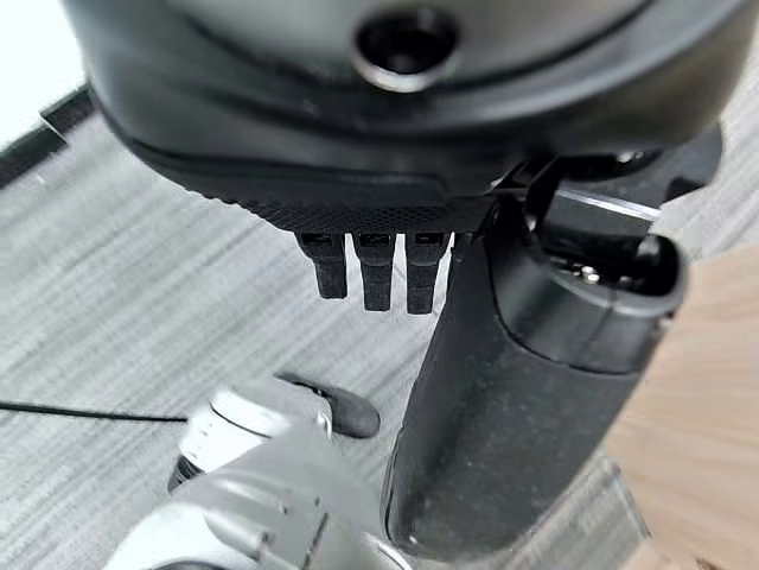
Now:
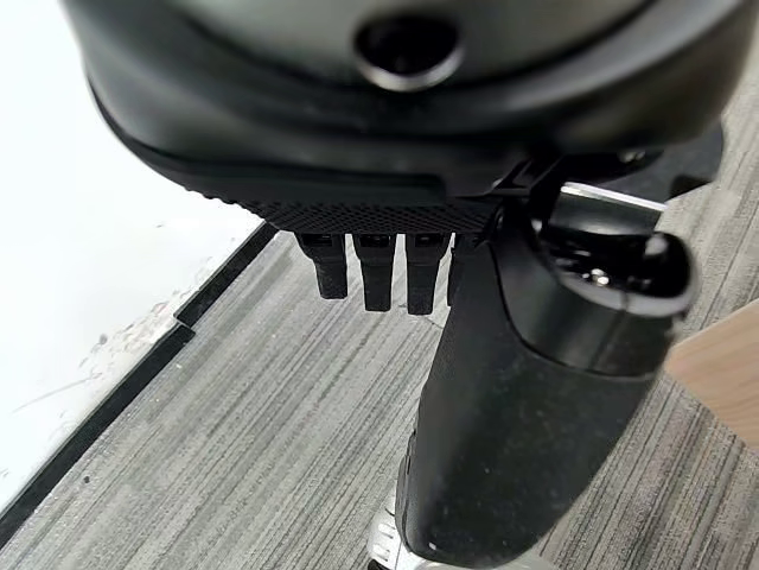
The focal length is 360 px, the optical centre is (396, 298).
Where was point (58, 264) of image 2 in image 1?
out of view
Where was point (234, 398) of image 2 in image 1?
[96, 235]
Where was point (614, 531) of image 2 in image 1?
hidden
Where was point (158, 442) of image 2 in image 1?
out of view
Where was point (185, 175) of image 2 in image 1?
on the gripper
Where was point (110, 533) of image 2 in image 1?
out of view
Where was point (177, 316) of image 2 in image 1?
[40, 117]
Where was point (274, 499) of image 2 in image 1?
[125, 352]
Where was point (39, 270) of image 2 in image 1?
out of view
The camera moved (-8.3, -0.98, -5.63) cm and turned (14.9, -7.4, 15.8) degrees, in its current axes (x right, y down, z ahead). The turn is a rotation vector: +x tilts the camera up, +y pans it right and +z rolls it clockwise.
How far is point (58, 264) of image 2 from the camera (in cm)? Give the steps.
Match in image 1: out of view, so can't triangulate
Estimated depth ≈ 52.5 cm
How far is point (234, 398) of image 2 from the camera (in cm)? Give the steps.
Match in image 1: (96, 235)
Lens distortion: small
Corrected for the turn = (96, 235) rotated by (-14.9, 7.4, -15.8) degrees = (170, 401)
Disparity in x = 170 - 234 = -64 px
Pixels from centre = 170 - 396 = -226 px
Depth = (focal length · move right - pixels from centre · move ahead) / disparity = (360 · (-8.3) - (-226) · (-5.63)) / (-64) = (-2988 - 1272.38) / (-64) = -4260.38 / (-64) = 66.6 cm
